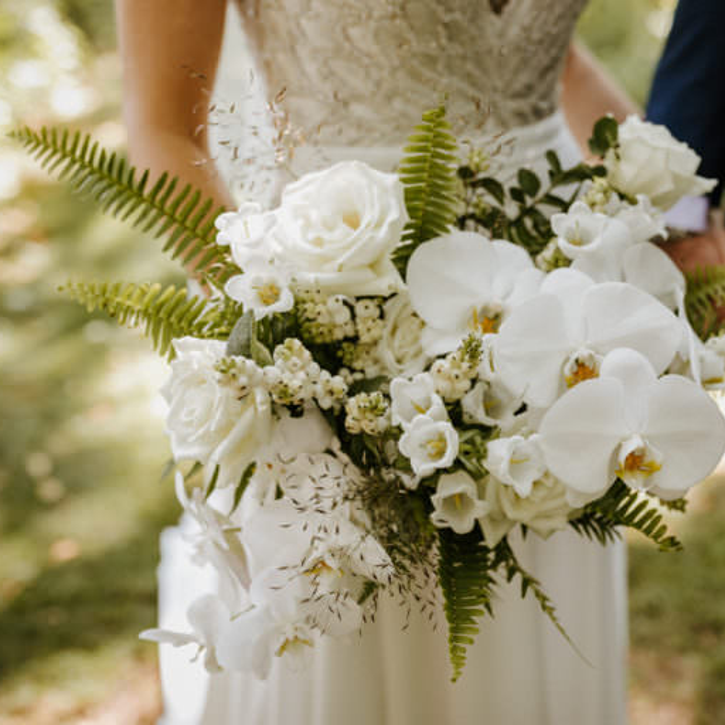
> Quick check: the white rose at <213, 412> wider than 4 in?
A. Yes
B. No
B
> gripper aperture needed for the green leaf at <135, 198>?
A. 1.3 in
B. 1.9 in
A
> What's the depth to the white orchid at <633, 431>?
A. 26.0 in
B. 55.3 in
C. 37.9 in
A
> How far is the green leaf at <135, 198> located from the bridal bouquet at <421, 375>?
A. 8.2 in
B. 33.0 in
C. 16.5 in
A
